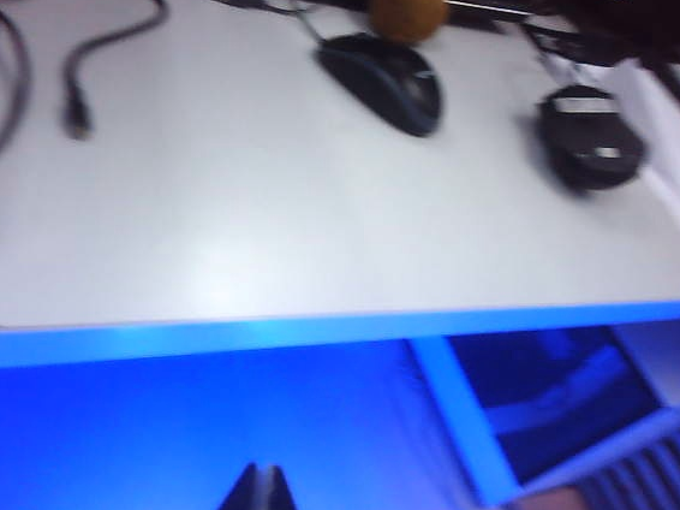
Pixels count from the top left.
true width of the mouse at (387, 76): 5.2 centimeters
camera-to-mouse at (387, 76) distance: 37.8 centimeters
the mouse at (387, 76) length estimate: 9.5 centimeters
